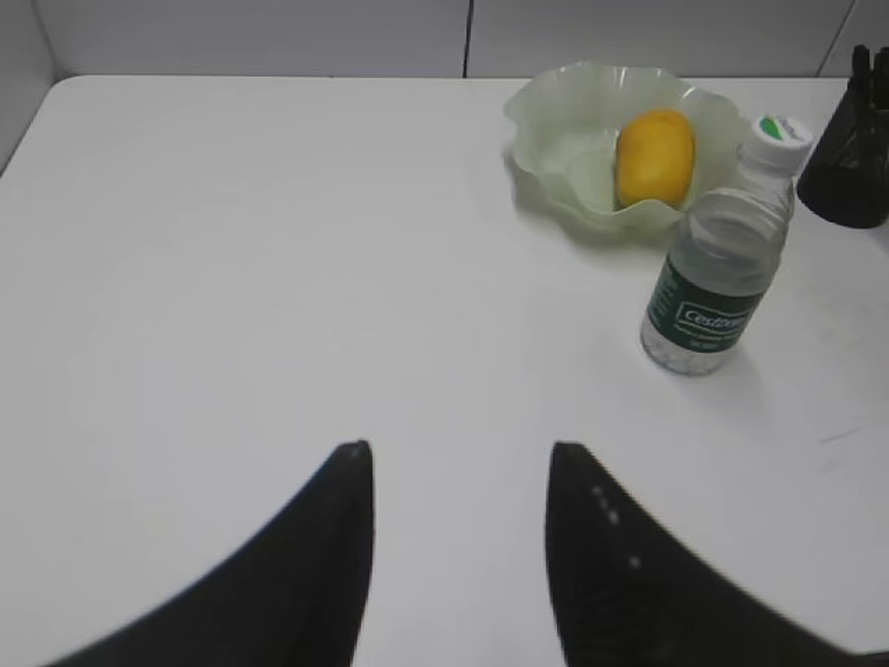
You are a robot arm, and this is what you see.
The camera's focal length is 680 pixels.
(1) If this photo were rotated a quarter turn clockwise, which part would the mango end up in, bottom or top?
Solution: bottom
(2) Which is safer from a crop that removes the bottom part of the photo, the bottle at (724, 257) or the mango?
Solution: the mango
